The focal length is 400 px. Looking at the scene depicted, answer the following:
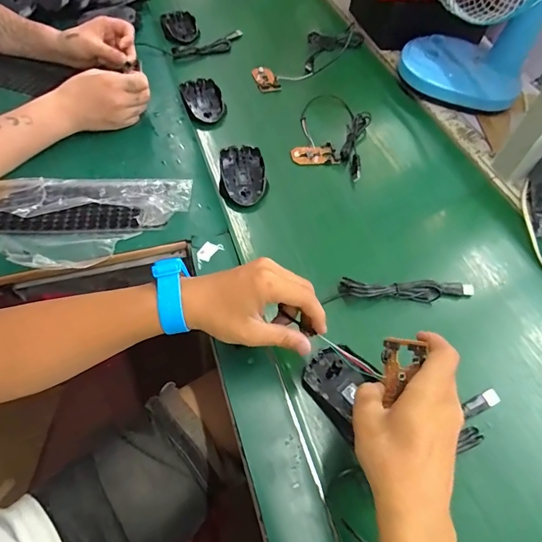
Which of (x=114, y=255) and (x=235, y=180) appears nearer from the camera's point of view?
(x=114, y=255)

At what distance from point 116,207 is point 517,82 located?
69.9cm

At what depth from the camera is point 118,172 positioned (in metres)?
0.548

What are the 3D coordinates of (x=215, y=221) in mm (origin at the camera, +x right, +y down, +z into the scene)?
(-69, -61, 503)

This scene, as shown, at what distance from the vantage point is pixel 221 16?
106.1 centimetres

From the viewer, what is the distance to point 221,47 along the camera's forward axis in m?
0.770

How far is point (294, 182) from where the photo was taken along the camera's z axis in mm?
655

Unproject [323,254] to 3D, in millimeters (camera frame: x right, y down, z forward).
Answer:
(98, -31, 762)

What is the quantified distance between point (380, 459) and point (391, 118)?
80.9 cm

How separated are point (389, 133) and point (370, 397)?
76.1cm

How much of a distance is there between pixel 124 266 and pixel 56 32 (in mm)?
442

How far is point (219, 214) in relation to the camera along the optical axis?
51.2cm

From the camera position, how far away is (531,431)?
0.391 meters

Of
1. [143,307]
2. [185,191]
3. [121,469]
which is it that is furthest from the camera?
[185,191]

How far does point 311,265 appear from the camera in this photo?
2.517 feet

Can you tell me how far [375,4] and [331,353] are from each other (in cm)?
69.9

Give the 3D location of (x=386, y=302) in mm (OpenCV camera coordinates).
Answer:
(134, 36, 468)

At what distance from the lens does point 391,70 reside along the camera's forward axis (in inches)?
31.86

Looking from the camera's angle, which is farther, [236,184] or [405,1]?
[405,1]

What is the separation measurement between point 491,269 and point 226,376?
1.155 ft

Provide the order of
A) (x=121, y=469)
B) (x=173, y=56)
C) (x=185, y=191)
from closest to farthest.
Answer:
(x=121, y=469) < (x=185, y=191) < (x=173, y=56)

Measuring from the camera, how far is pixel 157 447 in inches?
18.04

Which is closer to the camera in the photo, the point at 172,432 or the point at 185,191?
the point at 172,432
